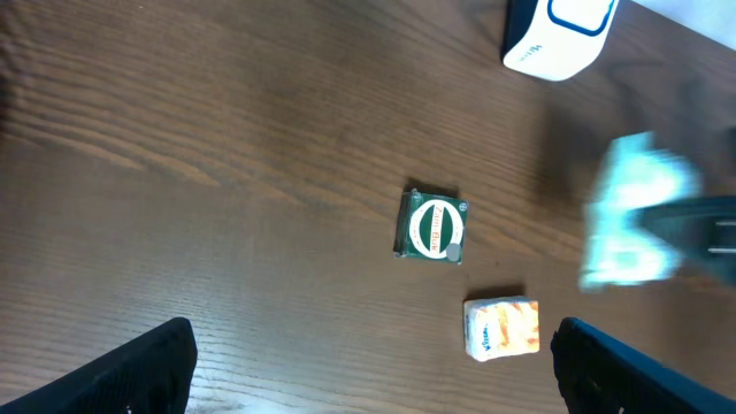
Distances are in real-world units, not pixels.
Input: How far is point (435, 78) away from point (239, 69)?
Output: 7.7 in
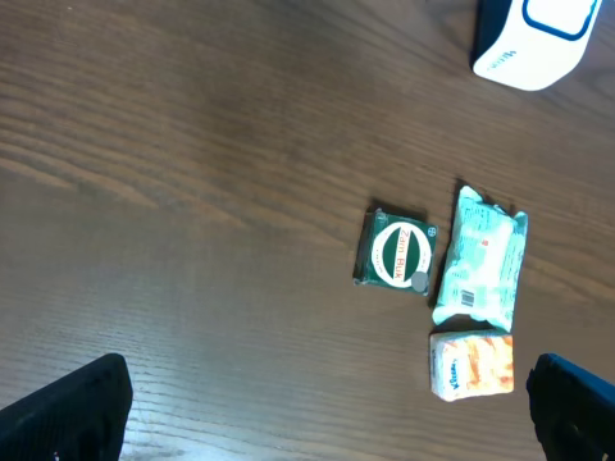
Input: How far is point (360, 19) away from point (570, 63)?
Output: 7.9 in
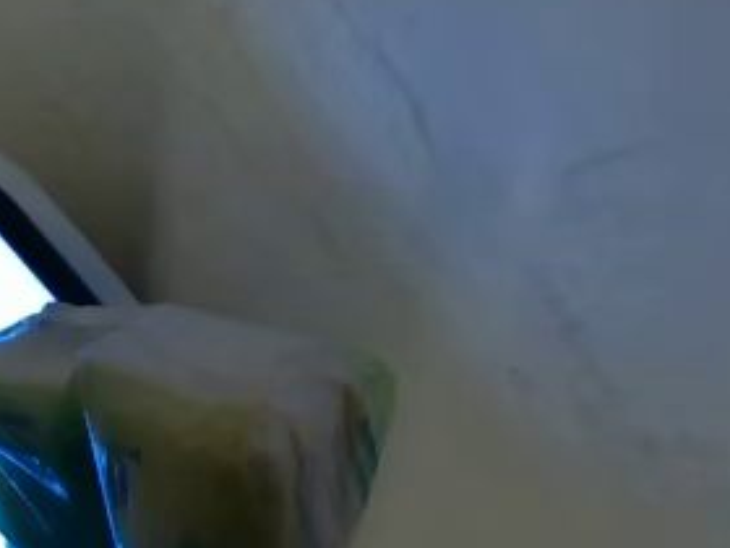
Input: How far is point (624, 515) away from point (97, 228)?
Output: 5.9 in
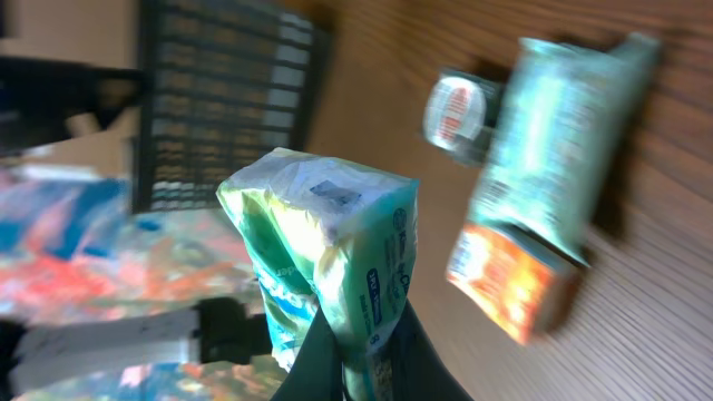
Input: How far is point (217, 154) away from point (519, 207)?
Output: 20.4 in
